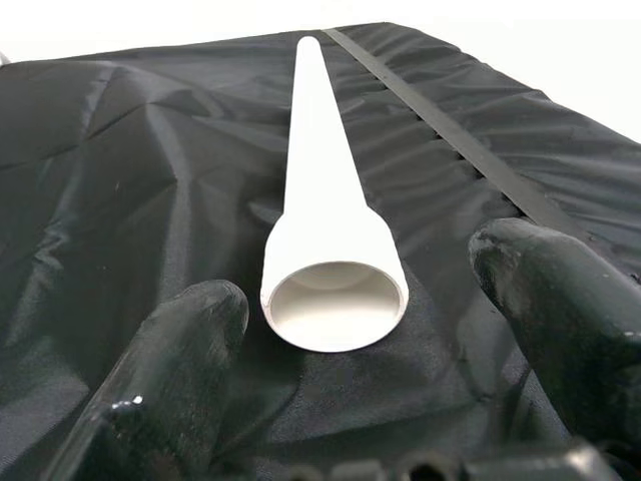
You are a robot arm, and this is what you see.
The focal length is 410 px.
Is the spot at (209,169) in excess of 400 mm from the lens? (yes/no) Answer: no
Is the spot at (62,394) in excess of 300 mm from the lens? (yes/no) Answer: no
Is the spot at (119,31) in excess of 400 mm from the lens? (yes/no) Answer: yes
Is the spot at (607,178) in excess of 400 mm from the lens? (yes/no) Answer: no
